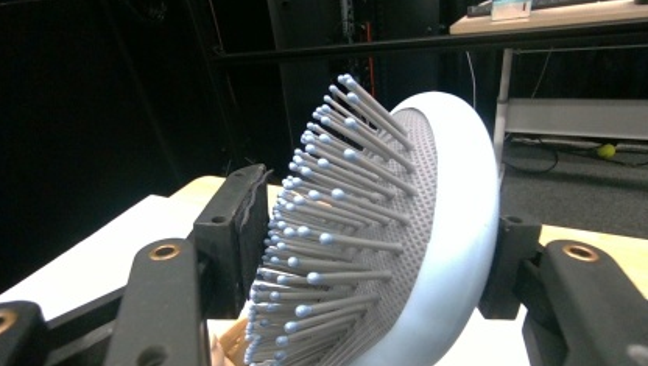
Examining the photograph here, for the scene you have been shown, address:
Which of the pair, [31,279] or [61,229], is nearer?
[31,279]

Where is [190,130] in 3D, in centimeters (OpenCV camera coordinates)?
(-55.1, -21.9, 139.5)

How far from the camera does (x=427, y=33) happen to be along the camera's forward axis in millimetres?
1360

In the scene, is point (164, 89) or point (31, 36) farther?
point (164, 89)

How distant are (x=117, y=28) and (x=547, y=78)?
1.597m

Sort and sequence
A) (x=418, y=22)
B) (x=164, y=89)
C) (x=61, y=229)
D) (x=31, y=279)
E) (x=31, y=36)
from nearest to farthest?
1. (x=31, y=279)
2. (x=31, y=36)
3. (x=61, y=229)
4. (x=164, y=89)
5. (x=418, y=22)

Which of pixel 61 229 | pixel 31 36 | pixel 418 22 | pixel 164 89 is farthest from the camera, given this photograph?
pixel 418 22

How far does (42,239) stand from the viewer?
1.011 meters

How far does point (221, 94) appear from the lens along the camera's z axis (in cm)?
136.0

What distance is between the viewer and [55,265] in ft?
1.333

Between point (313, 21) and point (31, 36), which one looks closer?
point (31, 36)

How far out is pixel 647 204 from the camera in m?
1.306

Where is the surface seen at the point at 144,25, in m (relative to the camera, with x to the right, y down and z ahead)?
(-0.624, -0.546, 1.163)

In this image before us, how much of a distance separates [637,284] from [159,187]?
1395mm

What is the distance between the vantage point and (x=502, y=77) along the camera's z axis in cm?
132.2

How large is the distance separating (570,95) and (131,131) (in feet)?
5.546

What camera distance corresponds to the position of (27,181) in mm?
956

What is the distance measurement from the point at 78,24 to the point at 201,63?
0.396m

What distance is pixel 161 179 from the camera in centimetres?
133.3

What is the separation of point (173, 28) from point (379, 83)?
1.056m

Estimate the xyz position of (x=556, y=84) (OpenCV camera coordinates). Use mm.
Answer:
(934, -394, 1349)

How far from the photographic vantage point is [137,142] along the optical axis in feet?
4.019

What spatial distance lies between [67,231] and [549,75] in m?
1.832
